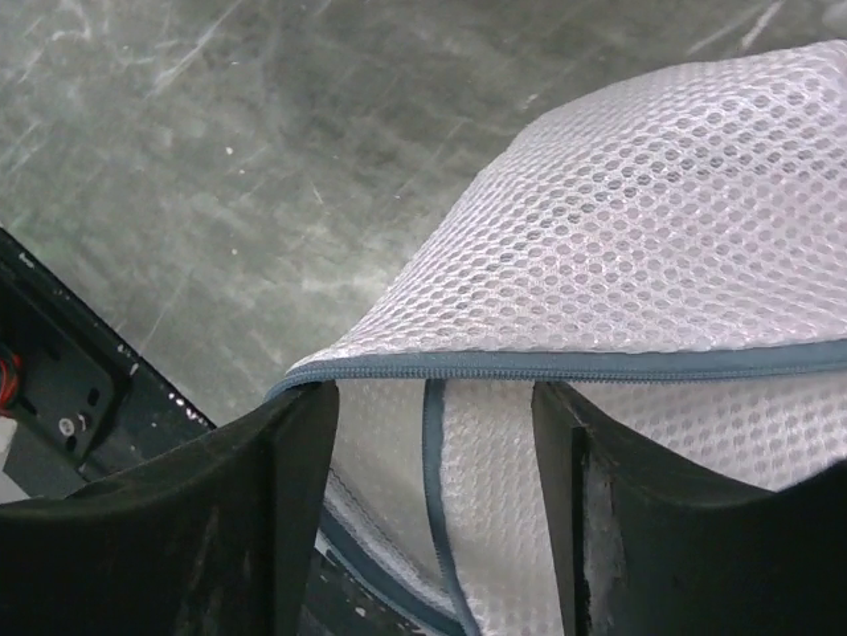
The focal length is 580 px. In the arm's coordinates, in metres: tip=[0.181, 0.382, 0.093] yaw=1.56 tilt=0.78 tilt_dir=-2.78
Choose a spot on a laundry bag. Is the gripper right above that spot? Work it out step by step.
Laundry bag: pixel (716, 255)
Where the gripper would land: (446, 379)
Gap right in the picture ≈ 0.066 m
Gap up in the picture ≈ 0.036 m
Picture right, in the arm's axes = (cos(yaw), sin(yaw)) = (cos(1.56), sin(1.56)) = (0.011, 1.000)
Picture up, in the arm's axes = (-sin(yaw), cos(yaw)) = (-1.000, 0.011)
Move = gap right · picture right + gap up · picture up = 0.066 · (0.011, 1.000) + 0.036 · (-1.000, 0.011) = (-0.035, 0.066) m
Goal = tip + move = (0.181, 0.382) + (-0.035, 0.066) = (0.146, 0.448) m
Length of the move = √((-0.035)² + 0.066²) = 0.075 m
Lined up (within 0.02 m)? 0.075 ≥ 0.02, so no
